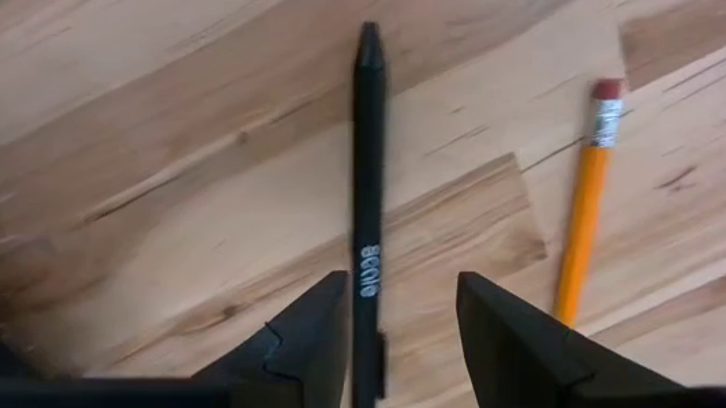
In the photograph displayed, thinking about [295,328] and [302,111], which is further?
[302,111]

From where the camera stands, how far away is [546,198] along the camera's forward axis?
0.472 ft

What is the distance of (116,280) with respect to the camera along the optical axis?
0.14 metres

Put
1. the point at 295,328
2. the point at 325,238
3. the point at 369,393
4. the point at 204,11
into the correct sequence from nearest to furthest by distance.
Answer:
the point at 295,328 < the point at 204,11 < the point at 325,238 < the point at 369,393

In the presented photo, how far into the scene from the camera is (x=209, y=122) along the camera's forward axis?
0.401 ft

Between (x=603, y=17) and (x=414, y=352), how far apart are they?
0.12m

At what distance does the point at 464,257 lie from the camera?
149mm

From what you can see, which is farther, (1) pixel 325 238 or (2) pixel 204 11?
(1) pixel 325 238

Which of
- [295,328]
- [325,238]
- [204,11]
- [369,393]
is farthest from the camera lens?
[369,393]

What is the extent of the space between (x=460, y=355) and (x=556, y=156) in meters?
0.08

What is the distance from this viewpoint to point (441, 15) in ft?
0.39

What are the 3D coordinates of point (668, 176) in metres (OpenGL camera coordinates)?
(0.103, 0.009, -0.147)

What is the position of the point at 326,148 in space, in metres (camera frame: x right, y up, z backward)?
(-0.010, 0.016, -0.129)

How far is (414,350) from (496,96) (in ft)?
0.31

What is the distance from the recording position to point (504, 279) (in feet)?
0.51

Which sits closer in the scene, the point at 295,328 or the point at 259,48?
the point at 295,328

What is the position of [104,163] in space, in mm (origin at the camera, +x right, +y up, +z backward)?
(-72, 11, -123)

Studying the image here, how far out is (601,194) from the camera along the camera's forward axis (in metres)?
0.15

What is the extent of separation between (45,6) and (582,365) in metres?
0.14

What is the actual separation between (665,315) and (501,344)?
0.446 ft

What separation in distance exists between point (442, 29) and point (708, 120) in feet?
0.31

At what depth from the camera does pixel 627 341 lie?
0.572ft

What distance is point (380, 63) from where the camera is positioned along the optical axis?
11.9cm
